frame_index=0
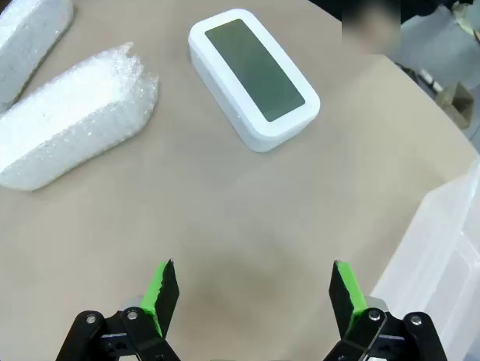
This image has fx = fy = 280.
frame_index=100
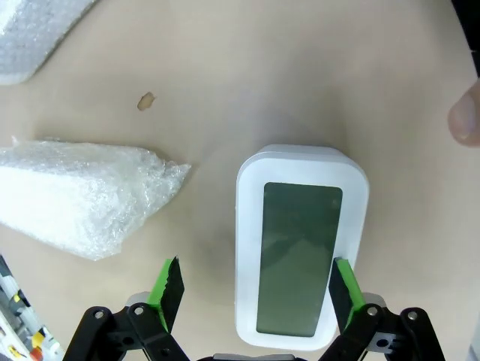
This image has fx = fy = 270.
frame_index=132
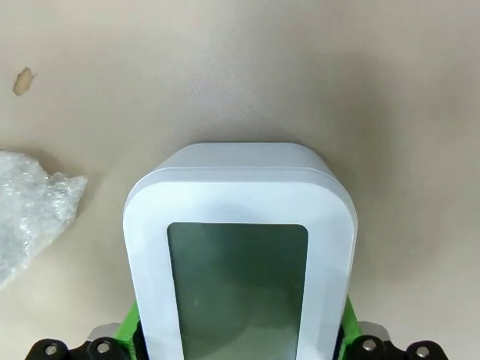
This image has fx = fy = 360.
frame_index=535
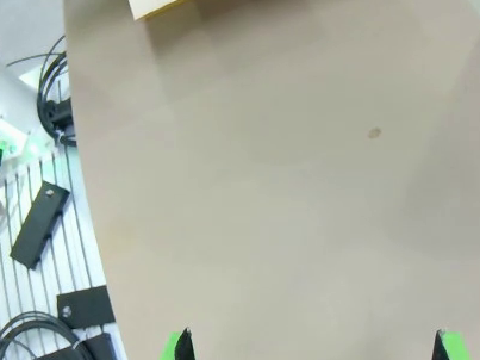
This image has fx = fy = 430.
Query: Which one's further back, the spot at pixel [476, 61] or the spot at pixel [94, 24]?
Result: the spot at pixel [94, 24]
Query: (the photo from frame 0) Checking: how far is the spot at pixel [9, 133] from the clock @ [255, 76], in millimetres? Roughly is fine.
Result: 210 mm
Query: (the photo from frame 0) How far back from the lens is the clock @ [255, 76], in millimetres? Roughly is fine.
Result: 230 mm
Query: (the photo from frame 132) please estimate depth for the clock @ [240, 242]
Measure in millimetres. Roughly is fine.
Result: 91 mm
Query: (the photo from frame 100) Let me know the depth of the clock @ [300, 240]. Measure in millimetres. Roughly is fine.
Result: 140 mm
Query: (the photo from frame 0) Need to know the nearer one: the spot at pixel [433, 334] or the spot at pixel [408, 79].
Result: the spot at pixel [433, 334]
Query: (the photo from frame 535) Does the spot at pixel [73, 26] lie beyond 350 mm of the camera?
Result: yes
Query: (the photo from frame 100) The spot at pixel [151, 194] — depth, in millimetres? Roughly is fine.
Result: 166 mm
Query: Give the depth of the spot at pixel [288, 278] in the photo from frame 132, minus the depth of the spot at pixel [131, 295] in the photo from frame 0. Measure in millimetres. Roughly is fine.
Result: -135 mm
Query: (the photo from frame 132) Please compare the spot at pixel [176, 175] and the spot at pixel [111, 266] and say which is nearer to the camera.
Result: the spot at pixel [176, 175]
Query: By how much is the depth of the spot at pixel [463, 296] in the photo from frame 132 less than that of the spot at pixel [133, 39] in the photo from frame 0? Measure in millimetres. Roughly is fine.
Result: 127 mm
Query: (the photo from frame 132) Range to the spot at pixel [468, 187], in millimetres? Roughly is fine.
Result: 132 mm
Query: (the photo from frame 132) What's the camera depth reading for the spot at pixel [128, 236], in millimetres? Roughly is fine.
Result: 92 mm
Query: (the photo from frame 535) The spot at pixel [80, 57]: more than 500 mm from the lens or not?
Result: yes
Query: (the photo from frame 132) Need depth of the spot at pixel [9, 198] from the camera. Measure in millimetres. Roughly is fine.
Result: 119 mm
